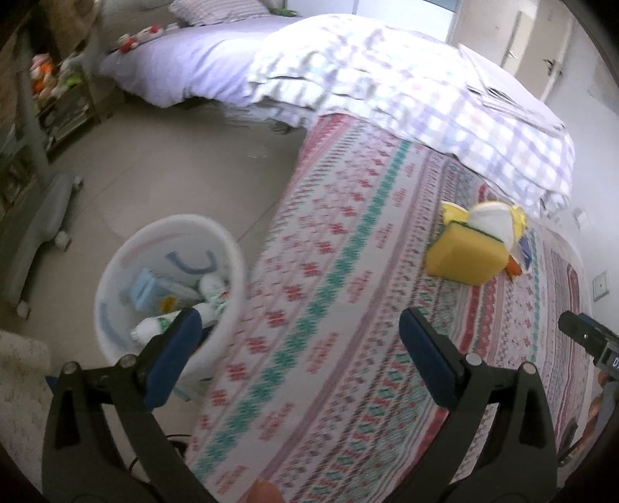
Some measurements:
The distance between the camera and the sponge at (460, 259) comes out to 19 cm.
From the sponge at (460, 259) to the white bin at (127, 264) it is 37 cm.
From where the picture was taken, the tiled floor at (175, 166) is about 72 cm away.
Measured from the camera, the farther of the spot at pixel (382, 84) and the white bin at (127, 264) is the spot at pixel (382, 84).
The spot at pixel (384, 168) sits 31 cm from the camera.
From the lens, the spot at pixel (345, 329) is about 19 cm away.
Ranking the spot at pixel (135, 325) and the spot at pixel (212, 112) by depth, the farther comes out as the spot at pixel (212, 112).
